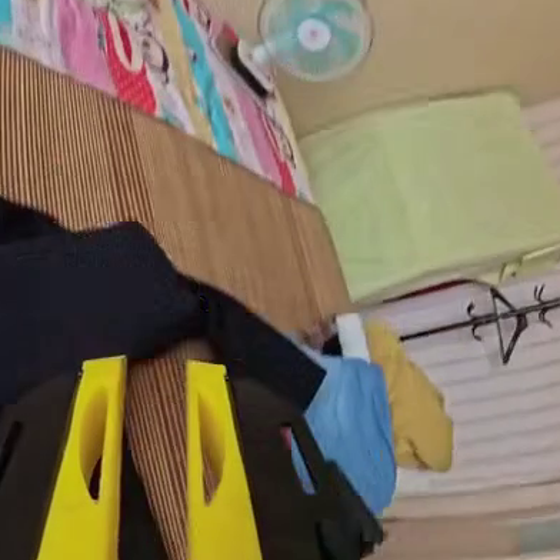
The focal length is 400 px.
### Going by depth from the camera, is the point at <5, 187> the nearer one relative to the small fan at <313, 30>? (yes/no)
Yes

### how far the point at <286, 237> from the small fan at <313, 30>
About 713 millimeters

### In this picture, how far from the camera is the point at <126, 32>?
About 798 millimeters

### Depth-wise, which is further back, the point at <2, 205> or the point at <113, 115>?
The point at <113, 115>

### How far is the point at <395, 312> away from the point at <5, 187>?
About 2227 millimeters

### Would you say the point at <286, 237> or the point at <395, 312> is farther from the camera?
The point at <395, 312>

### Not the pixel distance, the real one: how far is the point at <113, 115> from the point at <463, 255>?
About 1860 millimeters

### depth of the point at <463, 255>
About 2046 millimeters

